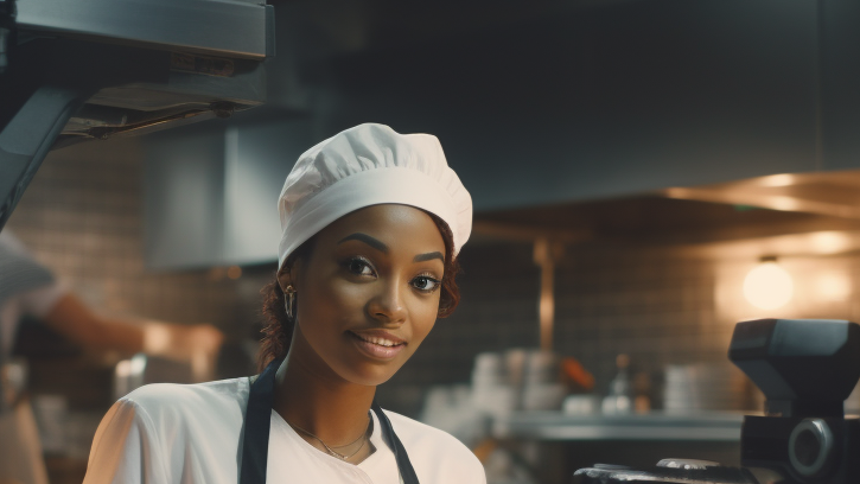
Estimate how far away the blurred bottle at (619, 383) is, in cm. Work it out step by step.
Endpoints: (619, 354), (619, 415)
Real span ≈ 17.2 cm
Apparent span = 415 − 354 = 61 px
Focal length ≈ 1520 px
Depth = focal length × real span ÷ apparent span = 1520 × 17.2 ÷ 61 = 428.6 cm
